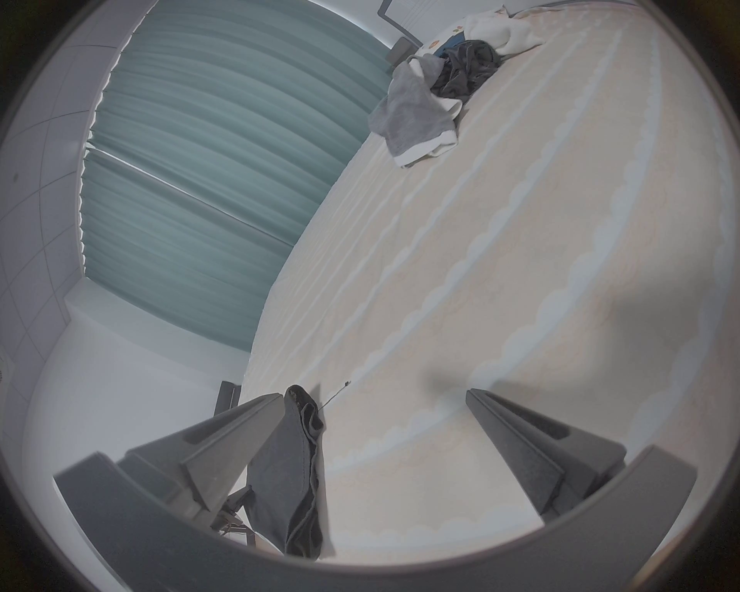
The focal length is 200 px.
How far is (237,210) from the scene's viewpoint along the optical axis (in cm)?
132.7

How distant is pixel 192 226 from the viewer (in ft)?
4.231

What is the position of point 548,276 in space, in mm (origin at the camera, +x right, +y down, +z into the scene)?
(106, -12, 94)

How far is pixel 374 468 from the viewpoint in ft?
0.438

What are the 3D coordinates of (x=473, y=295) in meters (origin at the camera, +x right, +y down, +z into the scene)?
(0.075, -0.001, 0.134)

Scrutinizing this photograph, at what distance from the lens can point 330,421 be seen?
0.206 m

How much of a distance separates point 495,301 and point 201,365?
2.703 metres

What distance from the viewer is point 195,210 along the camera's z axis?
3.997ft

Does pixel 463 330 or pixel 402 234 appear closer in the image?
pixel 463 330

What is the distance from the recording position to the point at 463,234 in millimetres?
162

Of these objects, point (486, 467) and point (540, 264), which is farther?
point (540, 264)

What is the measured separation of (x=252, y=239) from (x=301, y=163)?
739 millimetres

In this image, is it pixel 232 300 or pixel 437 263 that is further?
pixel 232 300

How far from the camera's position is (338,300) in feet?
1.042

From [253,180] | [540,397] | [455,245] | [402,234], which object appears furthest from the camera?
[253,180]

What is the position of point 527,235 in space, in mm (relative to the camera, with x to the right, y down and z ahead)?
(109, -42, 113)

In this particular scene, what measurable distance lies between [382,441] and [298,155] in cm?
162.1

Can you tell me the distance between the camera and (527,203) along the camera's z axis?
11.9 cm

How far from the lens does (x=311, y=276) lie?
1.710ft

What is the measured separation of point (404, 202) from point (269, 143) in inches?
57.13

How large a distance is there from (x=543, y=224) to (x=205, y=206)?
1.932 metres

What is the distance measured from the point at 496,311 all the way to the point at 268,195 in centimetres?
167.1

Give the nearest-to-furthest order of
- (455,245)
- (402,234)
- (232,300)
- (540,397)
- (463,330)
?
(540,397) → (463,330) → (455,245) → (402,234) → (232,300)
